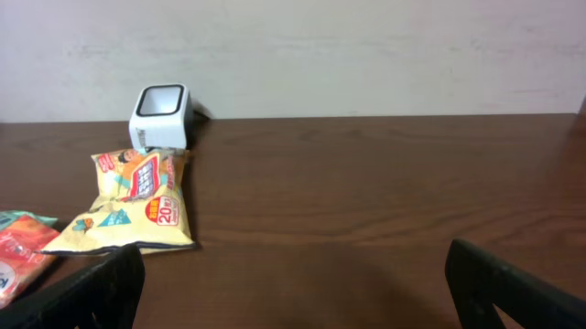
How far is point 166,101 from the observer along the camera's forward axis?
0.505 m

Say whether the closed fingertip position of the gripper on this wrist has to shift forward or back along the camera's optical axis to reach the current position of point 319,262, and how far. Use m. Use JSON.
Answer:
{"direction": "forward", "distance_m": 0.197}

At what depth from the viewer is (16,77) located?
585 millimetres

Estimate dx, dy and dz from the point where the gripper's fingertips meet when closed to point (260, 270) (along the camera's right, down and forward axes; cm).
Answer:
(-2.9, 7.0, 19.3)

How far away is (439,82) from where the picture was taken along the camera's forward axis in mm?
579

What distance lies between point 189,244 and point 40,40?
54.2 cm

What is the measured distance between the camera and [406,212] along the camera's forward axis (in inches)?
13.83

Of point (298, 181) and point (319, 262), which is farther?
point (298, 181)

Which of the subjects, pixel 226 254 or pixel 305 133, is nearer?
pixel 226 254

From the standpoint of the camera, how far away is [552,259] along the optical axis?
0.929ft

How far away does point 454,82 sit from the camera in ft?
1.898

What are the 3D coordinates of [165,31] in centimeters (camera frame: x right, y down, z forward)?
(-22.8, -24.1, 53.9)

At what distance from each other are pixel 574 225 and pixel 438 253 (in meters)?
0.165

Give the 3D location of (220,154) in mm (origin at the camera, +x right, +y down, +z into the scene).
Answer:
(-115, -14, 490)

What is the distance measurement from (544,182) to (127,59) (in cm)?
70.8

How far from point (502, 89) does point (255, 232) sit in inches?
22.45

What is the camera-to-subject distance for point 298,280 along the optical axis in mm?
276

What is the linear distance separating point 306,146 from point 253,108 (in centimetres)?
17.1

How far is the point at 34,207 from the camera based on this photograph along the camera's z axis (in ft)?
1.267

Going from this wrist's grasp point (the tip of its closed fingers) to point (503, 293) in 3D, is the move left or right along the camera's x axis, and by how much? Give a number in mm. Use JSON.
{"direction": "right", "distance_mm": 51}

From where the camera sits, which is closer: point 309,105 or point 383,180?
point 383,180

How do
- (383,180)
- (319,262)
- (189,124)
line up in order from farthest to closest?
(189,124) > (383,180) > (319,262)

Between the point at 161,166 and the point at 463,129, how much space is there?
513 mm

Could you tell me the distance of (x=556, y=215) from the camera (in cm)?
33.6

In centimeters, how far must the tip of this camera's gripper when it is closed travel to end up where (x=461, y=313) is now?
5.2

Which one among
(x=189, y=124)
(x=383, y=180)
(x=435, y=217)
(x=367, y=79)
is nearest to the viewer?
(x=435, y=217)

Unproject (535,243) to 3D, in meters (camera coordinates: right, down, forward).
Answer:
(0.251, 0.083, 0.301)
